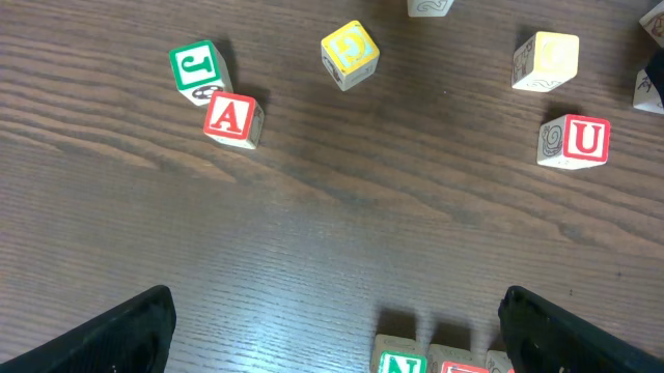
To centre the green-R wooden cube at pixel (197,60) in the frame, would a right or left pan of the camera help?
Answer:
left
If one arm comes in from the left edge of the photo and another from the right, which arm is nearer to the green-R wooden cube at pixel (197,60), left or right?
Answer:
left
